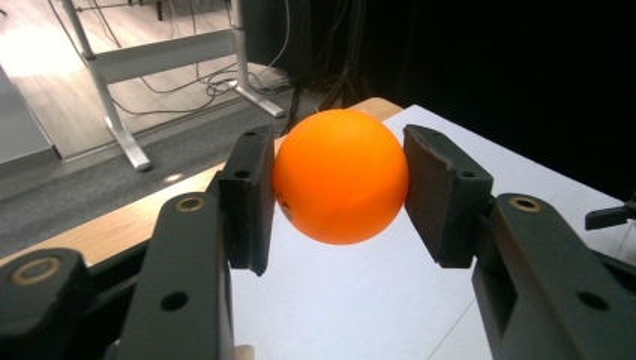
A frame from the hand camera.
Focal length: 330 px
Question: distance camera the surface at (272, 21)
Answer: ~1909 mm

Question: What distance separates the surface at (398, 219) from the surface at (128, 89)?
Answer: ~2249 mm

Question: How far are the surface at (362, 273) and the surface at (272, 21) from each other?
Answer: ~1883 mm

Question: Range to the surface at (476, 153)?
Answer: ~569 mm

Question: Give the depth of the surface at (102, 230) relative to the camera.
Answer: ~425 mm

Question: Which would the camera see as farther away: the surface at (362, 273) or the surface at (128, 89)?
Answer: the surface at (128, 89)

